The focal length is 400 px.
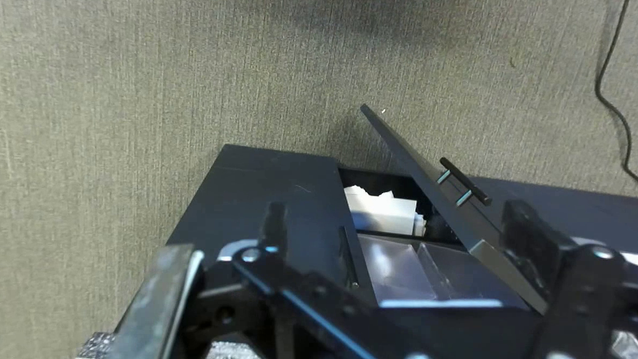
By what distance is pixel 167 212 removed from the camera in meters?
1.277

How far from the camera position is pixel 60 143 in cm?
119.0

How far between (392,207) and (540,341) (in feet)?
3.252

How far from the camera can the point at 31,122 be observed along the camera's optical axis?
3.828 ft

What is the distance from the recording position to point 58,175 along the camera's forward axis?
4.023 feet

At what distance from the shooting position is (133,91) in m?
1.145

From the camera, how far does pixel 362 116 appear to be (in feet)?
3.888

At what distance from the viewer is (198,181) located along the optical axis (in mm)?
1244

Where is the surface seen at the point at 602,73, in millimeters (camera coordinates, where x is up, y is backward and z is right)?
(318, -1163, 845)

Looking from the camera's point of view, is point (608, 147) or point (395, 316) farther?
point (608, 147)

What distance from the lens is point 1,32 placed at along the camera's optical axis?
108.2cm

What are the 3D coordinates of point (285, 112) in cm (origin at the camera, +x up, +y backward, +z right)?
(20.0, -117.5, -9.9)

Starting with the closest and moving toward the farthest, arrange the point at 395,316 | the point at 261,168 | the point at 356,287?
the point at 395,316 → the point at 356,287 → the point at 261,168

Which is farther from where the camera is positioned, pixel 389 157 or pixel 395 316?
pixel 389 157

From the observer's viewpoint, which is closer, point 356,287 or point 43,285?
point 356,287

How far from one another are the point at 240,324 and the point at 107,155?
125.8 centimetres

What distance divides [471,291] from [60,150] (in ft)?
3.914

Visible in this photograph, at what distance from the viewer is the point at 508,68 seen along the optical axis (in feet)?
3.765

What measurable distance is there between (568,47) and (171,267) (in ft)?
4.410

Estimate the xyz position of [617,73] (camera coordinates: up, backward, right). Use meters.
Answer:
(0.319, -1.164, 0.893)

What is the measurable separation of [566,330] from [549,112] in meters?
1.325

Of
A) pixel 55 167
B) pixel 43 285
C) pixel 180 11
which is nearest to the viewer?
pixel 180 11

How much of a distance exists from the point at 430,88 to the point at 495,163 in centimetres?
33.1
